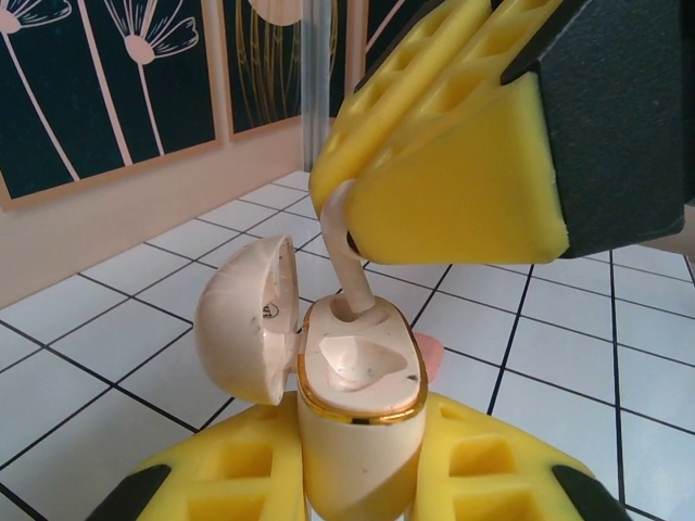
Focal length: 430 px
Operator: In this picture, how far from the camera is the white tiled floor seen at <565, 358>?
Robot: 43.1 cm
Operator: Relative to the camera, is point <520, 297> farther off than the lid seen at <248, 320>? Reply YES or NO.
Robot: YES
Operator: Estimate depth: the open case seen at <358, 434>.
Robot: 6.2 cm
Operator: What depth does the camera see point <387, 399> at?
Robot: 6.5 cm
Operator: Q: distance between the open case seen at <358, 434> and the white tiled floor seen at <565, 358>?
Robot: 43.6 cm
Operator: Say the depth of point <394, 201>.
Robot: 7.7 cm
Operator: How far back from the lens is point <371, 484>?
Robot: 6.6 cm
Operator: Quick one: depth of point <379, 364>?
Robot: 7.8 cm
